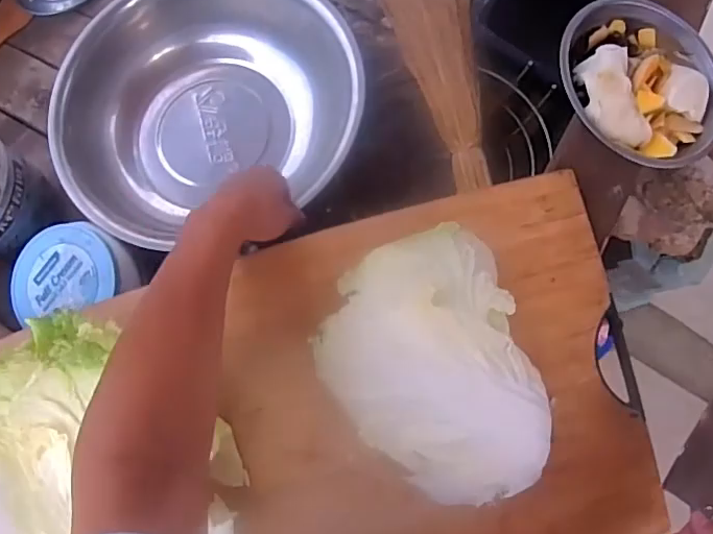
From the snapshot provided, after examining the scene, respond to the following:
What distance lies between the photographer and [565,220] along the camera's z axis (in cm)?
57.0

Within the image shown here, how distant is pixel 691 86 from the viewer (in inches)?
22.55

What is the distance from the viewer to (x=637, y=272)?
1159mm

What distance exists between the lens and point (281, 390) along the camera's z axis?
0.538 metres

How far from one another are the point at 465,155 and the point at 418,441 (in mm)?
343

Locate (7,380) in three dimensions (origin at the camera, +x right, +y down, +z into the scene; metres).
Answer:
(-0.268, 0.077, 0.432)

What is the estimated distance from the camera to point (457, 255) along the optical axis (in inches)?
20.07

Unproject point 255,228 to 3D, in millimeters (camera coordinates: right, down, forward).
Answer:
(-80, -30, 501)

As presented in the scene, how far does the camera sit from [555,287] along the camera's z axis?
558 millimetres

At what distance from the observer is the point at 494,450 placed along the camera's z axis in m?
0.463

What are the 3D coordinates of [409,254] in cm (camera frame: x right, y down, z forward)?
(4.3, -1.0, 51.7)

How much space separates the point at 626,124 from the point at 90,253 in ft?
1.748

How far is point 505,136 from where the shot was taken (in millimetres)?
754

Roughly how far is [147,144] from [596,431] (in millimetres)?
625

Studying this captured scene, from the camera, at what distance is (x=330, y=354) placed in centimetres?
51.5
